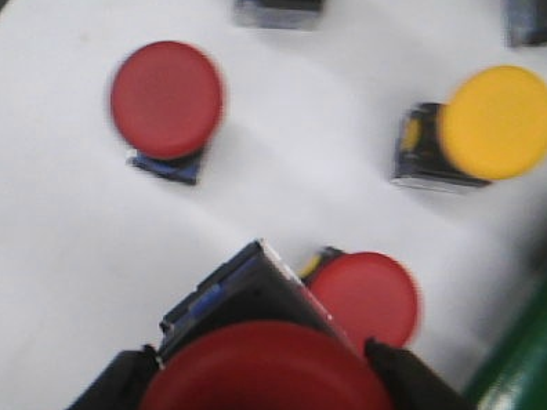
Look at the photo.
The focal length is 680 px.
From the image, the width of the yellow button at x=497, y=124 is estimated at 1.5in.
